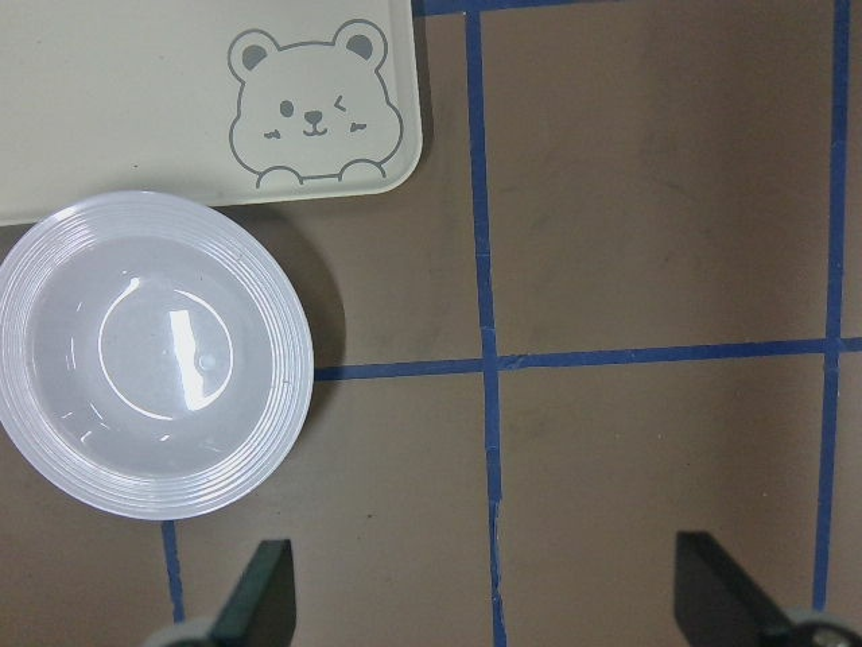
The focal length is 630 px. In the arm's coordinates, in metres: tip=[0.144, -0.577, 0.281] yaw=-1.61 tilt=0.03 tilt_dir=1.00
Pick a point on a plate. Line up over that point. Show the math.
Plate: at (156, 363)
Going straight down, the gripper lands at: (463, 367)
Error right in the image ≈ -0.215 m
Error up in the image ≈ 0.008 m
Image right, in the arm's axes = (cos(yaw), sin(yaw)) = (cos(-1.61), sin(-1.61)) = (-0.039, -0.999)
Image up, in the arm's axes = (-sin(yaw), cos(yaw)) = (0.999, -0.039)
Move = error right · image right + error up · image up = -0.215 · (-0.039, -0.999) + 0.008 · (0.999, -0.039) = (0.016, 0.214) m
New position = tip + move = (0.144, -0.577) + (0.016, 0.214) = (0.160, -0.363) m
Length of the move = √(0.016² + 0.214²) = 0.215 m
Already lined up (within 0.02 m)? 0.215 ≥ 0.02, so no
